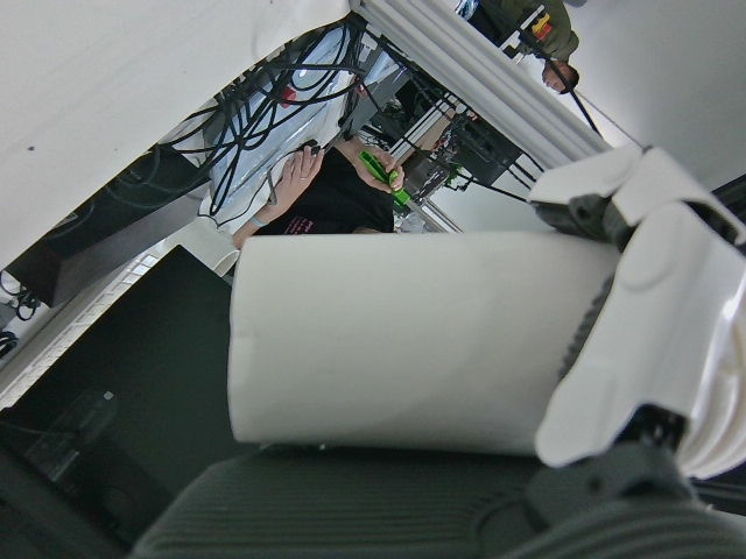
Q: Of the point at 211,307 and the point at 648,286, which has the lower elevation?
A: point at 211,307
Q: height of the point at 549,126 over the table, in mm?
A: 256
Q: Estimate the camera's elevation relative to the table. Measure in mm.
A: 223
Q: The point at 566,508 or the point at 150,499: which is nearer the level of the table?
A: point at 150,499
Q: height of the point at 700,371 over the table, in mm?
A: 268
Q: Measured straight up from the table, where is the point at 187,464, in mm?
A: 209
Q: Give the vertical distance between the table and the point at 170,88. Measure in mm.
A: 0
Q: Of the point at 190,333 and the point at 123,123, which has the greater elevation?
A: point at 190,333
